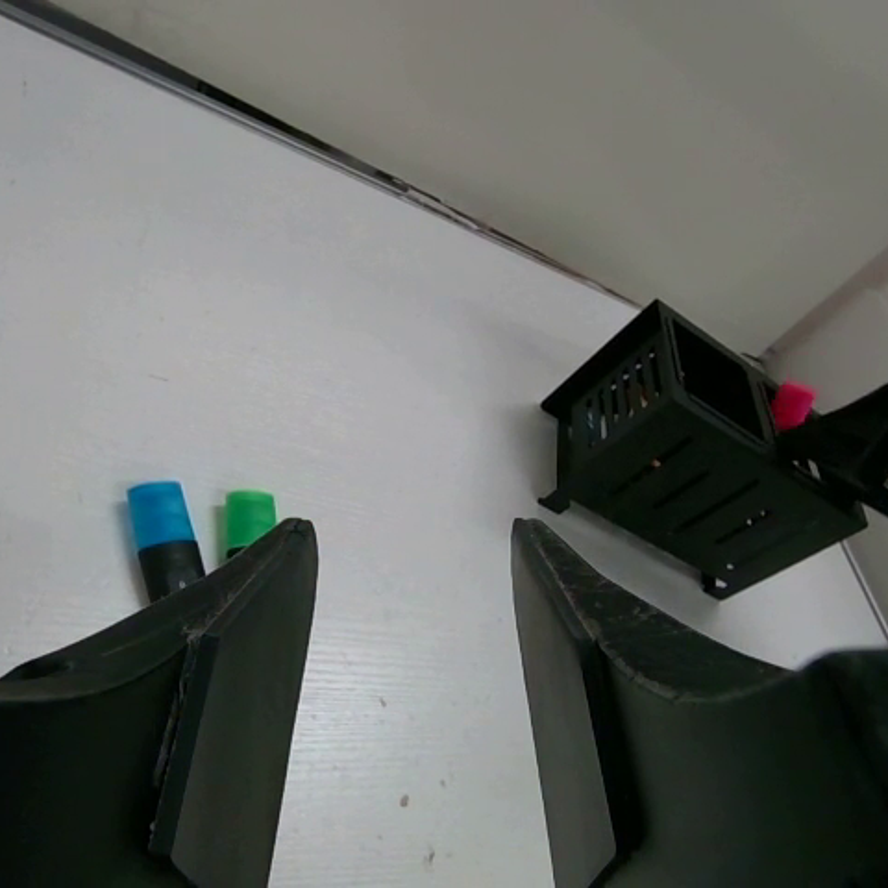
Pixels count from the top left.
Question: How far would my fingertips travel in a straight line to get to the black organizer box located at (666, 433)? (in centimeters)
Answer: Around 34.2 centimeters to the black organizer box located at (666, 433).

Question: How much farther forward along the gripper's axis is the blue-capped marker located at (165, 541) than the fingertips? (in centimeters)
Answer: 9.4 centimeters forward.

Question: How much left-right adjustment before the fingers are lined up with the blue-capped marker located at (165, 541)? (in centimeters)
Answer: About 11.8 centimeters to the left, I think.

